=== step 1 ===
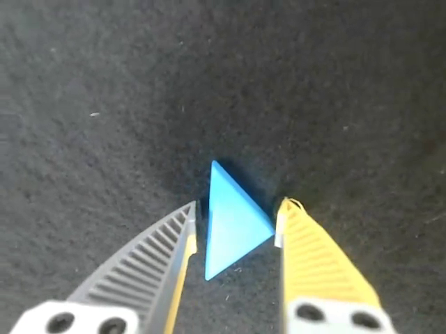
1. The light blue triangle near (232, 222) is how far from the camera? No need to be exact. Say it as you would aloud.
eleven centimetres
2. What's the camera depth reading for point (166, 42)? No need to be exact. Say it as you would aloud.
nine centimetres
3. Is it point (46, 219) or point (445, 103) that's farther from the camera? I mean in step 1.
point (46, 219)
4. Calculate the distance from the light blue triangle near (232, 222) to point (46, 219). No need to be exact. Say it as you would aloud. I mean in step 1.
seven centimetres
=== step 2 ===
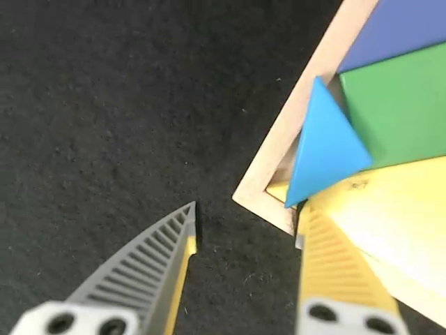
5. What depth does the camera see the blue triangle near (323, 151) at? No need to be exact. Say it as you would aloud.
eleven centimetres
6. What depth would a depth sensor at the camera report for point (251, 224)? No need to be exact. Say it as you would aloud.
fourteen centimetres
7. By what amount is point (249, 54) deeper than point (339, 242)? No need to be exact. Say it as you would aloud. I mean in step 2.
two centimetres
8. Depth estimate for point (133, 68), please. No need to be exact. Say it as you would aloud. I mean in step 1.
ten centimetres
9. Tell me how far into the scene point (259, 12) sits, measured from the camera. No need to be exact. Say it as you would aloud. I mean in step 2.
twelve centimetres
